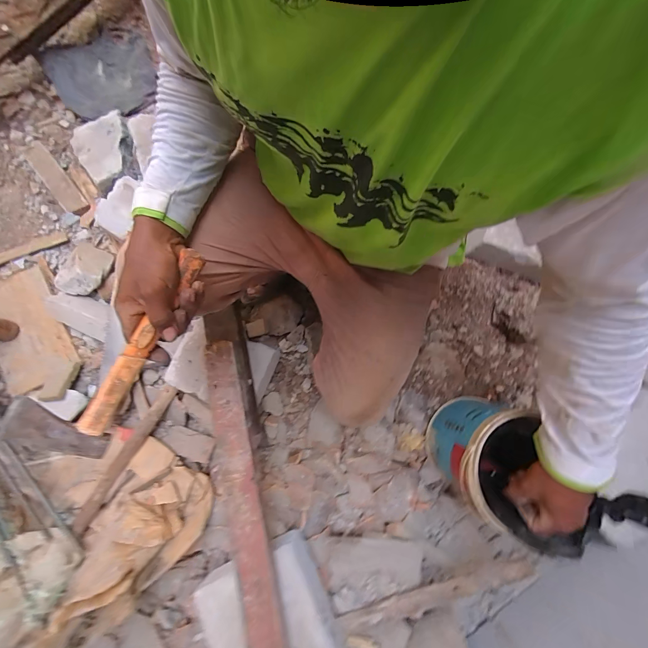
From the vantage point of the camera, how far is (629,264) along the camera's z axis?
0.243 meters

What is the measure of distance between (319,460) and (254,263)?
43.4cm

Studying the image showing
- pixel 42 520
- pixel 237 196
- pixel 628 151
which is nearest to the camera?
pixel 628 151

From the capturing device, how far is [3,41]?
2.987 feet

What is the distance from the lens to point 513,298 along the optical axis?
2.190 feet

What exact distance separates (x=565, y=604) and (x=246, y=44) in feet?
3.073

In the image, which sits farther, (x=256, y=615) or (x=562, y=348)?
(x=256, y=615)

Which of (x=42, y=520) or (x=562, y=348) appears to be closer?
(x=562, y=348)

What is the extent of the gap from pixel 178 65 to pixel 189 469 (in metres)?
0.706

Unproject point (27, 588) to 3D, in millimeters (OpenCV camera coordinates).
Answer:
(-599, 534, 631)

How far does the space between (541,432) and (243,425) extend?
450mm

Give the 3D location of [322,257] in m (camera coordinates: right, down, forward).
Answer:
(-0.003, -0.101, 0.477)

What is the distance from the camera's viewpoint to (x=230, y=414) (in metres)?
0.548

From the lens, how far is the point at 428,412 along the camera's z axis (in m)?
0.652

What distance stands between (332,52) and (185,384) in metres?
0.638

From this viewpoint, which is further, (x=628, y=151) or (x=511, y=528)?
(x=511, y=528)

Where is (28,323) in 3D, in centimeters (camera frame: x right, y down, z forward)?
(-76.8, -0.1, 81.5)

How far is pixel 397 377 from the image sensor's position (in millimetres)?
539

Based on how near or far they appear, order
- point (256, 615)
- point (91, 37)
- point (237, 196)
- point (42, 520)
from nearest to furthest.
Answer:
1. point (237, 196)
2. point (256, 615)
3. point (42, 520)
4. point (91, 37)

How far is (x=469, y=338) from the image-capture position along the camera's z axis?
686mm

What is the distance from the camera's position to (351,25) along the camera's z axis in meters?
0.163

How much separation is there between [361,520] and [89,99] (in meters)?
1.484

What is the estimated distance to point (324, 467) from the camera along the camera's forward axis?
0.653 m
